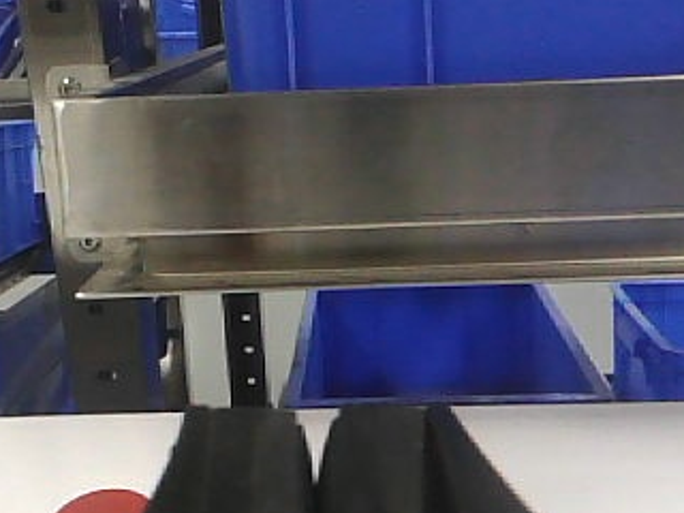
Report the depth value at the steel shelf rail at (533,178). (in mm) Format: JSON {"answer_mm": 501}
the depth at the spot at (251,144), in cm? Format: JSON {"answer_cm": 50}
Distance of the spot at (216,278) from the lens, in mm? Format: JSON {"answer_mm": 546}
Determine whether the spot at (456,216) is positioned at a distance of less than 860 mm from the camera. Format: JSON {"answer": true}
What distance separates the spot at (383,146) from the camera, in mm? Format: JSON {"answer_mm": 498}
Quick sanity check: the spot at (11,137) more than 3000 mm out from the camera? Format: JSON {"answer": false}
